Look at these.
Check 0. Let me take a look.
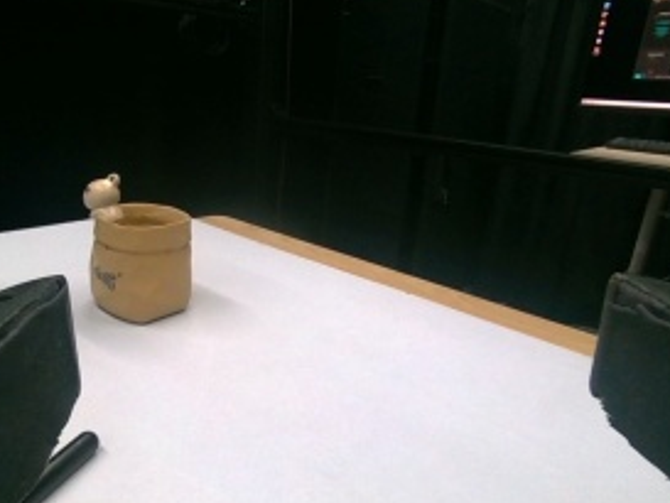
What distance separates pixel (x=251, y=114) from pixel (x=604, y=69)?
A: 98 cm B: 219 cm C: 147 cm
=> A
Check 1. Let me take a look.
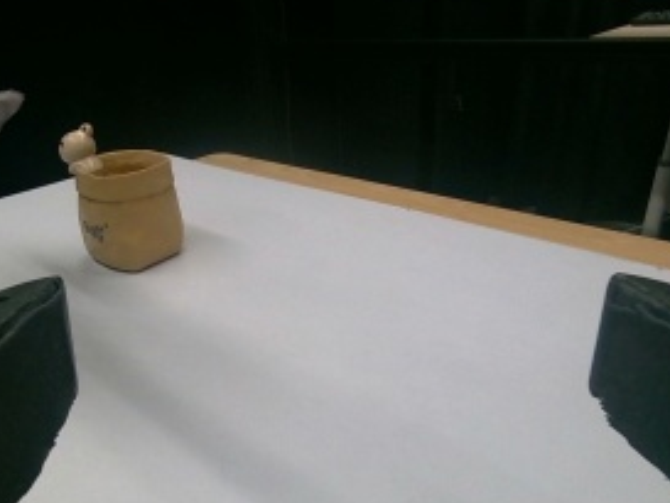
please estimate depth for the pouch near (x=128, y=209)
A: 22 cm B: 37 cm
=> B
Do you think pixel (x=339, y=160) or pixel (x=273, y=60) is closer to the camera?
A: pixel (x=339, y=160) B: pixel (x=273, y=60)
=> B
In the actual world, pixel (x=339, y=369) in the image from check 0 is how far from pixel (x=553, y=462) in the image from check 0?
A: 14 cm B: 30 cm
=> A
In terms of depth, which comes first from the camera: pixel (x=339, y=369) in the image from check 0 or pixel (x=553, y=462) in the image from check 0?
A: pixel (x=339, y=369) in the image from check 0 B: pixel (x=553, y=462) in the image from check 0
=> B
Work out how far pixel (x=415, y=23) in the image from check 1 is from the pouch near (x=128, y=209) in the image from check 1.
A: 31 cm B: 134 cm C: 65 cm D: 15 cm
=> B
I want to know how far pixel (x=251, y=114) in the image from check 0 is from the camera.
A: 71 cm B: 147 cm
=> B
